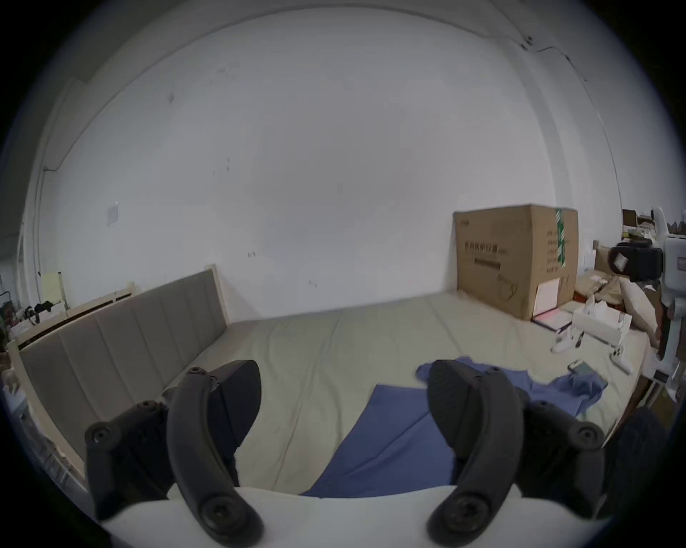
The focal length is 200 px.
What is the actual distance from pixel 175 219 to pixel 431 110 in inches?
72.23

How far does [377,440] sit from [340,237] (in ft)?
3.199

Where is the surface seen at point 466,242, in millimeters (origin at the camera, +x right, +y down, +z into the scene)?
(742, -195, 1078)

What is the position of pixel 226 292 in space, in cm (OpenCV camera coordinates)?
(-72.3, 11.0, 112.5)

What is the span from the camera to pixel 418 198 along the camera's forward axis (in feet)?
3.660

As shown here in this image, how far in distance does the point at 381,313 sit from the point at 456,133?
4.245ft

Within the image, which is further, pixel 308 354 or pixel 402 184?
pixel 402 184

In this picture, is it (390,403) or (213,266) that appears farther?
(213,266)

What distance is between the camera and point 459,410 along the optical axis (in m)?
0.064

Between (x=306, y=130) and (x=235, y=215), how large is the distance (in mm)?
650

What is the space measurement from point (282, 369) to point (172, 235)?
3.763ft

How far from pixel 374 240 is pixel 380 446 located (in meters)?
1.000

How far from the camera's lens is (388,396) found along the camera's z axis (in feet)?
1.511

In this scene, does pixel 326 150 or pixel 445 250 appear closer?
pixel 326 150

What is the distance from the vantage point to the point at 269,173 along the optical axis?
3.339ft

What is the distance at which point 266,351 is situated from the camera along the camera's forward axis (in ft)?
2.540

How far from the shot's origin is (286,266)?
113.0 cm

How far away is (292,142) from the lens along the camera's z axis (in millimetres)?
990

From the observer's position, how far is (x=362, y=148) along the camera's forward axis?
1.031 metres

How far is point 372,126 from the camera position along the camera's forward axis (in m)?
1.002

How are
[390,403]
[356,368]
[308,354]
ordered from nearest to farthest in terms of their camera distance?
1. [390,403]
2. [356,368]
3. [308,354]

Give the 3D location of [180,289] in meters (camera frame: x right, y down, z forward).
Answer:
(-0.736, 0.065, 0.732)

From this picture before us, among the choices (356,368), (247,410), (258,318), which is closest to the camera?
(247,410)
